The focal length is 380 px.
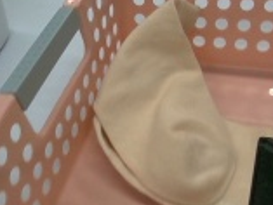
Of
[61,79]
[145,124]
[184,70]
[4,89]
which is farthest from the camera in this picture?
[61,79]

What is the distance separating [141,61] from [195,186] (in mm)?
92

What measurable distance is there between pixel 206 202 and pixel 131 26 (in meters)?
0.150

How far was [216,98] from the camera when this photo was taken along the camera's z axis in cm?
28.0

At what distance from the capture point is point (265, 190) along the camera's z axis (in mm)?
97

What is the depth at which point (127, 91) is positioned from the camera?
0.831 ft

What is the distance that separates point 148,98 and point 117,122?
27 millimetres

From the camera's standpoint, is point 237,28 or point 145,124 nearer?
point 145,124

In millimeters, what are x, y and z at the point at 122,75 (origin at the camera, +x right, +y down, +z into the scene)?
(-10, -17, 254)

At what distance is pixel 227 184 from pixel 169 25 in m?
0.108

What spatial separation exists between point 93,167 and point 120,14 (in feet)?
0.396

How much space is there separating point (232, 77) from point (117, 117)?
99 mm

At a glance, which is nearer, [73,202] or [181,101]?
[73,202]

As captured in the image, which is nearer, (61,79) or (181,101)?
(181,101)

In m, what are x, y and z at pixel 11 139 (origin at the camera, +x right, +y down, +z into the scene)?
(-0.061, 0.018, 0.178)

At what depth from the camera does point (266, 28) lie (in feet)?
0.903

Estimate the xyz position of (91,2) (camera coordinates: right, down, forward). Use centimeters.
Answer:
(-3.0, -6.4, 25.1)

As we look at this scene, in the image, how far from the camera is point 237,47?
0.952 feet

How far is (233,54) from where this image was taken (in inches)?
11.58

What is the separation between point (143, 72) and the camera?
10.17 inches

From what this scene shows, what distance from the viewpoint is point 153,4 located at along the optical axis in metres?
0.285

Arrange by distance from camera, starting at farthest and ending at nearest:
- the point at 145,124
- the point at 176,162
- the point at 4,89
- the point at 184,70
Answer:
the point at 184,70
the point at 145,124
the point at 176,162
the point at 4,89

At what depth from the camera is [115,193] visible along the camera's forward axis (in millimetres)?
228
